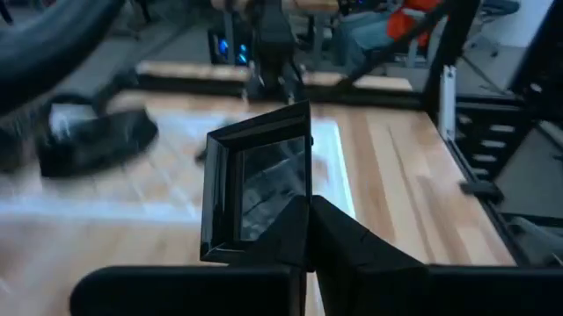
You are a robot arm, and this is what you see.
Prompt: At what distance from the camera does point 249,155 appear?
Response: Depth: 13.8 centimetres.

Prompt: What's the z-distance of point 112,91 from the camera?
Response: Maybe 67.5 centimetres.

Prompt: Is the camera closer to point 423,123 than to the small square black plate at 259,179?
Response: No

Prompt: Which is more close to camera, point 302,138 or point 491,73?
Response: Going with point 302,138.

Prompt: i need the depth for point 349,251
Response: It's about 6.4 centimetres away.

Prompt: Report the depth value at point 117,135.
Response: Depth: 24.0 centimetres.

